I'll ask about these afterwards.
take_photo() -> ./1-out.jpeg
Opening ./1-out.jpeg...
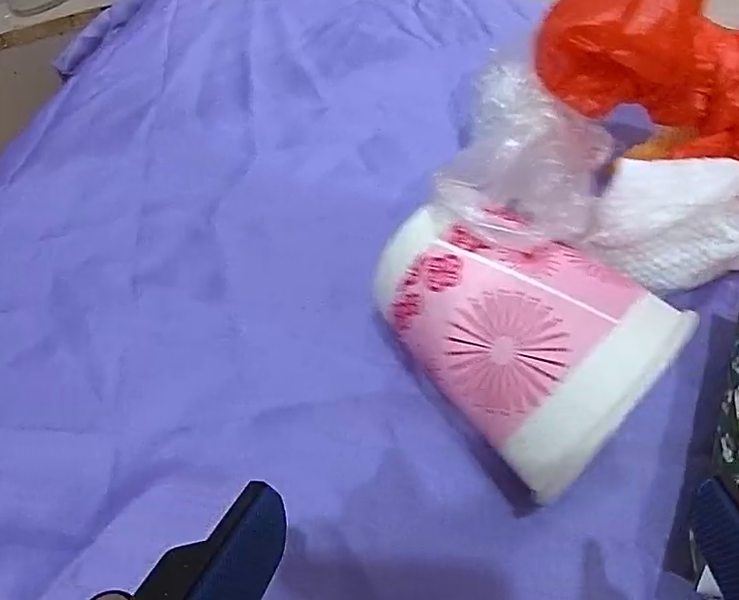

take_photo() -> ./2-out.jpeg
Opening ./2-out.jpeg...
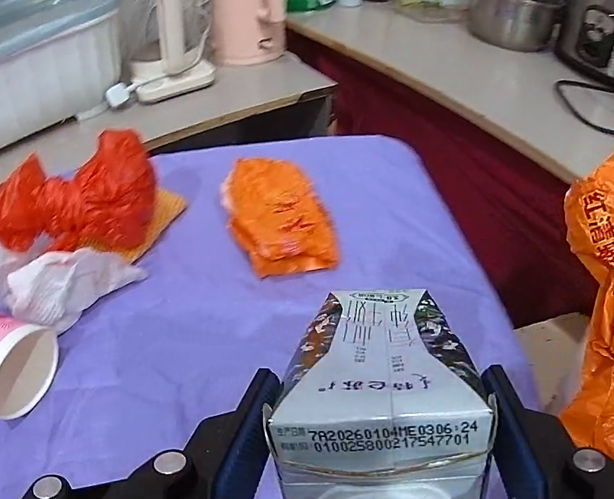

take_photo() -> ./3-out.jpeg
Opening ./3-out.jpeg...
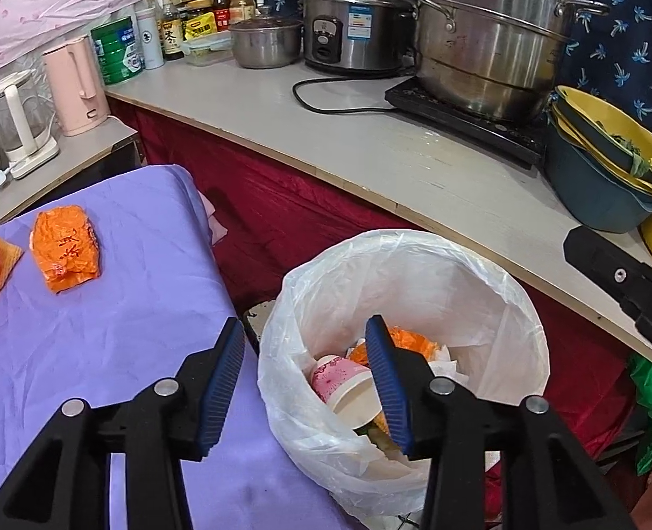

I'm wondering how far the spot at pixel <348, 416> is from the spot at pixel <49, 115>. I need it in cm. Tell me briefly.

roughly 96cm

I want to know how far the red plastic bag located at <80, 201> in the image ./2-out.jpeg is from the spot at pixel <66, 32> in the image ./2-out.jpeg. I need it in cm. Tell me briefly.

I get 38cm.

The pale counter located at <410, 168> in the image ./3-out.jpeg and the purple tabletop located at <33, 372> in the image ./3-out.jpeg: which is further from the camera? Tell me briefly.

That's the pale counter.

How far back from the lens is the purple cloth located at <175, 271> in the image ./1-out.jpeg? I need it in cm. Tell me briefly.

Roughly 22cm.

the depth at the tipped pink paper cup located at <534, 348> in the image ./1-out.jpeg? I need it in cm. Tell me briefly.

15cm from the camera.

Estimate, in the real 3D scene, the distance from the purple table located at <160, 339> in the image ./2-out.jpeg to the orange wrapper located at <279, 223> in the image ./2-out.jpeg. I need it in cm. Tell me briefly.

roughly 14cm

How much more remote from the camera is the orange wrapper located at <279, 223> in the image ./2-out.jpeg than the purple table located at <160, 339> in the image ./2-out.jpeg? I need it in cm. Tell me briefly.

It's 5cm deeper.

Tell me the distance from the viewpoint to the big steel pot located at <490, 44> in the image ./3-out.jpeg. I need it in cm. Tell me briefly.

35cm, roughly.

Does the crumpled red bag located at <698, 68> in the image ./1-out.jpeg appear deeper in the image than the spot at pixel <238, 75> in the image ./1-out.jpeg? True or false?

False

